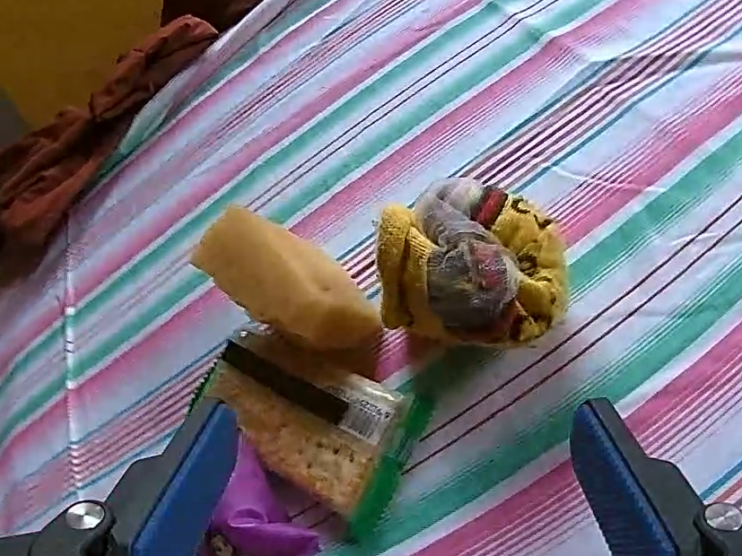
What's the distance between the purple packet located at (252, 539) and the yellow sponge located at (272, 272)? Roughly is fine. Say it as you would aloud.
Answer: Ten centimetres.
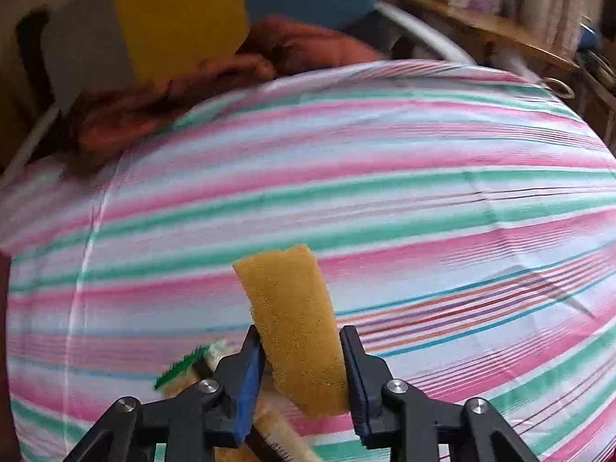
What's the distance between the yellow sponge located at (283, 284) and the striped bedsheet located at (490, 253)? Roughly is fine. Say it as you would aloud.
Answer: Sixteen centimetres.
